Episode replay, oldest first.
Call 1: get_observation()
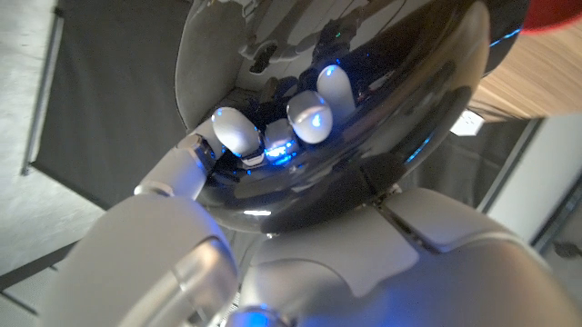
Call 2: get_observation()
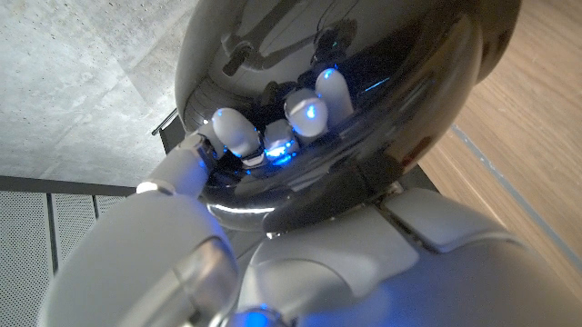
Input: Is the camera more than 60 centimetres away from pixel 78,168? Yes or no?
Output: yes
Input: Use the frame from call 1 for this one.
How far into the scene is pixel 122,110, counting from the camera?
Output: 72.3 centimetres
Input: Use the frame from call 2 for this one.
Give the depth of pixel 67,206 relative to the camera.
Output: 112.4 centimetres
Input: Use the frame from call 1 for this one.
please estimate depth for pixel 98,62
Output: 71.5 centimetres
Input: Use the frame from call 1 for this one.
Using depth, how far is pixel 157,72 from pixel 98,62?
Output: 23.3 centimetres
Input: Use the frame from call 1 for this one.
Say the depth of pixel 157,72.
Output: 68.8 centimetres
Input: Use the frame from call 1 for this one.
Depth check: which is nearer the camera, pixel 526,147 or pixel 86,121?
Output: pixel 526,147
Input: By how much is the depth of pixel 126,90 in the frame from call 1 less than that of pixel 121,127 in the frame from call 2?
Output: 37.5 centimetres
